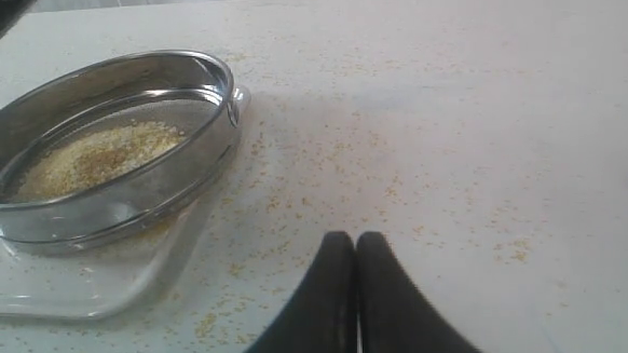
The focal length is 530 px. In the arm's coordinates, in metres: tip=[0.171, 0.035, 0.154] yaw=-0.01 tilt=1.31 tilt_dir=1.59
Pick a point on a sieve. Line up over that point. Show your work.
Sieve: at (140, 68)
Where the gripper would land: below the picture
Gap right in the picture ≈ -0.204 m
Gap up in the picture ≈ 0.366 m
Picture right, in the arm's axes = (cos(yaw), sin(yaw)) = (cos(-0.01), sin(-0.01)) = (1.000, -0.010)
Picture up, in the arm's axes = (-sin(yaw), cos(yaw)) = (0.010, 1.000)
Move = gap right × picture right + gap up × picture up = -0.204 × (1.000, -0.010) + 0.366 × (0.010, 1.000) = (-0.200, 0.368) m
Goal = tip + move = (0.171, 0.035) + (-0.200, 0.368) = (-0.029, 0.403) m
Distance to move = √((-0.200)² + 0.368²) = 0.419 m
Lined up before moving (within 0.02 m)? 0.419 ≥ 0.02, so no
